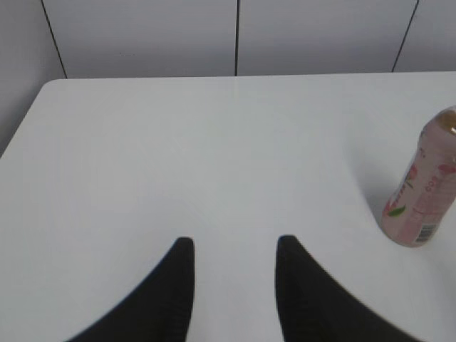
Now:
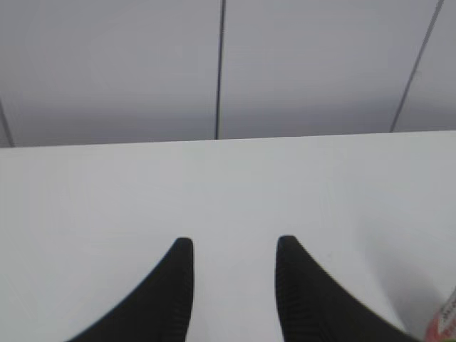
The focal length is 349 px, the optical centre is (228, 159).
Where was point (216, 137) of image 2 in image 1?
[234, 70]
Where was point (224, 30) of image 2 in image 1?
out of view
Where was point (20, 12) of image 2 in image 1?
out of view
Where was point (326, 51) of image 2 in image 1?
out of view
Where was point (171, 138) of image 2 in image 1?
[196, 70]
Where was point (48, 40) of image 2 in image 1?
out of view
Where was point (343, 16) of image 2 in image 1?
out of view
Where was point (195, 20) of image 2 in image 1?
out of view
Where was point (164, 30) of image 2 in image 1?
out of view
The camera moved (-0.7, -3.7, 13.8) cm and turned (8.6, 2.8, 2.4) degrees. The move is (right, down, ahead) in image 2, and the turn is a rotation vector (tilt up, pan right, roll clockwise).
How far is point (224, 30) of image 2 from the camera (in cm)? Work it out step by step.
In image 1: out of view, so can't triangulate
Depth ≈ 57.2 cm
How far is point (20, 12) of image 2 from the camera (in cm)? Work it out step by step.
In image 1: out of view, so can't triangulate
Depth ≈ 51.2 cm
